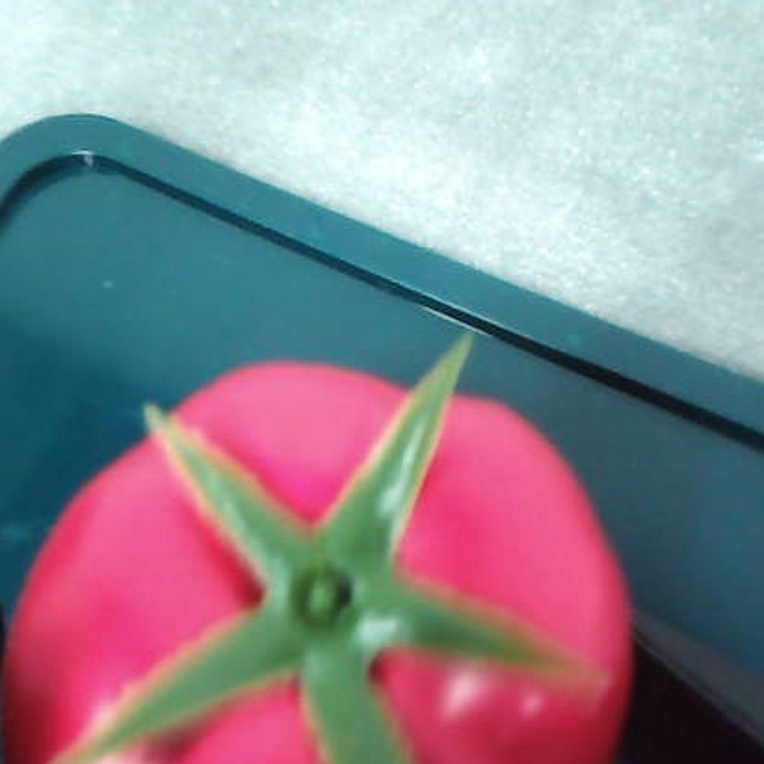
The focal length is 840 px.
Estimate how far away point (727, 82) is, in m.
0.182
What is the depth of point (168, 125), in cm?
19.9
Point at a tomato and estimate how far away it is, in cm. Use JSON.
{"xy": [233, 694], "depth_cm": 8.2}
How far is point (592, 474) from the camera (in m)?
0.154
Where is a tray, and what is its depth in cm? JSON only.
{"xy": [101, 270], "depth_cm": 18.4}
